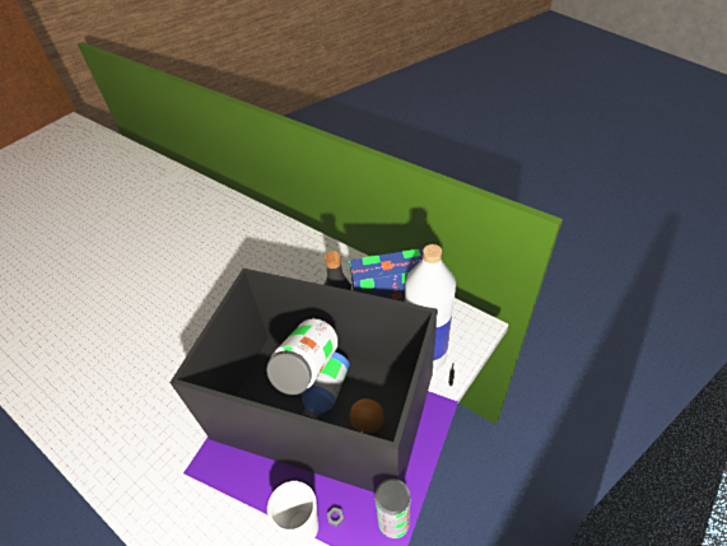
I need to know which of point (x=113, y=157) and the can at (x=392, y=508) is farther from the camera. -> point (x=113, y=157)
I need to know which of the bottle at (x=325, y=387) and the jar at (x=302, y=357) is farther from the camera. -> bottle
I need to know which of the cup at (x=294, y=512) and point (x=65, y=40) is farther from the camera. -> point (x=65, y=40)
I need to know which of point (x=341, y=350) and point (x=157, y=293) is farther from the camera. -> point (x=157, y=293)
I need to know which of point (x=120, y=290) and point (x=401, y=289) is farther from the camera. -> point (x=120, y=290)
